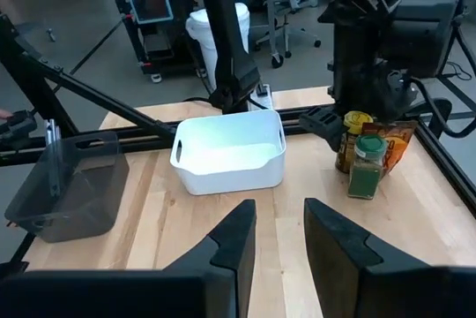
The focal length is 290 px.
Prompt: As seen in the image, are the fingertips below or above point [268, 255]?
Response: above

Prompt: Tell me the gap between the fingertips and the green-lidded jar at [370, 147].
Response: 34.8 centimeters

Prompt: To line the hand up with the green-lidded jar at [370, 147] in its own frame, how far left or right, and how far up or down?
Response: 16.2 centimeters right / 7.3 centimeters down

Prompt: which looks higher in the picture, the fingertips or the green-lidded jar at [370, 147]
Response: the green-lidded jar at [370, 147]

